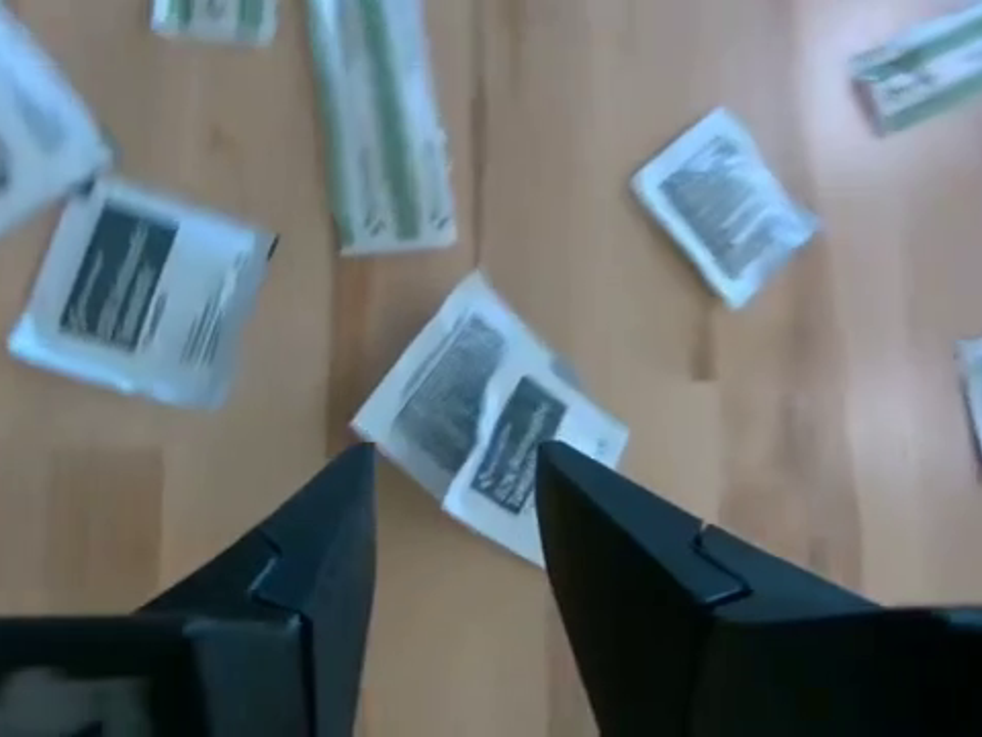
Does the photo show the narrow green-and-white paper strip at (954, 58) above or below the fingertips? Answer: above
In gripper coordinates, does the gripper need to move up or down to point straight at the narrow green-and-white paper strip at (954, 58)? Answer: up
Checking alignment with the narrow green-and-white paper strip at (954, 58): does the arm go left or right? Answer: right
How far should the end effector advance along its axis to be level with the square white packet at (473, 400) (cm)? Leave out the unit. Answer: 8.7
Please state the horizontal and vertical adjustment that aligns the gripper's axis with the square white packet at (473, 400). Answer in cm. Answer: 0.9 to the right and 2.5 down
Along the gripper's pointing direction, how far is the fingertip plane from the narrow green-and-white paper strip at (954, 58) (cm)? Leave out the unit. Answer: 19.9
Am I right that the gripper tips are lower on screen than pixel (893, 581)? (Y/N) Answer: N
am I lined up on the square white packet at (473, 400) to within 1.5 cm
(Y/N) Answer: N
